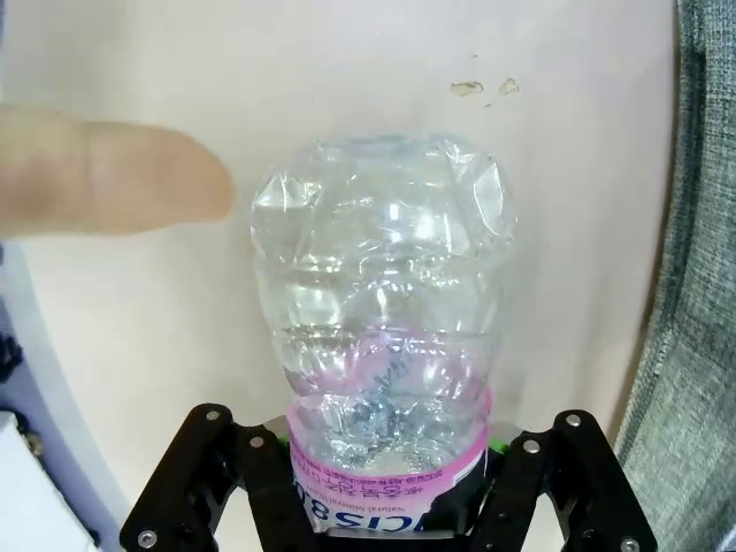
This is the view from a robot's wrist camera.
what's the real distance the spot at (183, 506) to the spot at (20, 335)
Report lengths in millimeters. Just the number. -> 1552
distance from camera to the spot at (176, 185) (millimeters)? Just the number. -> 122
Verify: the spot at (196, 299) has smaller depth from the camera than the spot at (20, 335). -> Yes
